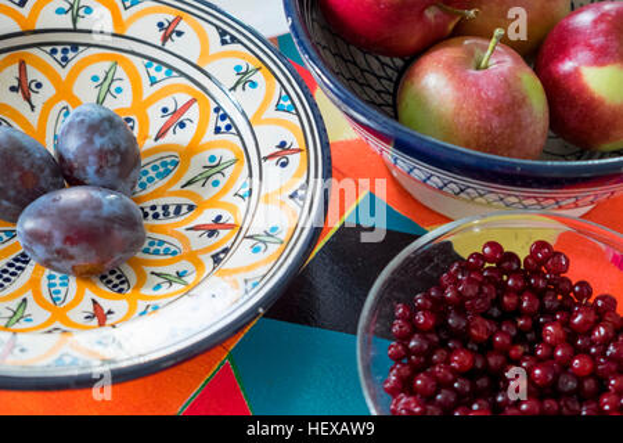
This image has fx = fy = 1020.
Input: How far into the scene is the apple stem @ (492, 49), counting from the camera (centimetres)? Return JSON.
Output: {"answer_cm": 48.7}
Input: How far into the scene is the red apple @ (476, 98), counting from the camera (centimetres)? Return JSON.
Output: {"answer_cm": 48.4}
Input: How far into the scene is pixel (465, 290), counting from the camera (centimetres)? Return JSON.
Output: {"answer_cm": 46.7}
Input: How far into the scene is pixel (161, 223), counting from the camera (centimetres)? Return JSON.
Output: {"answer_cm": 51.2}
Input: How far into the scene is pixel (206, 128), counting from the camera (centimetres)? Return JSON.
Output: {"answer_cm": 53.5}
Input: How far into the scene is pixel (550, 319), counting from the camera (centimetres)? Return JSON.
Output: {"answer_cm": 47.3}
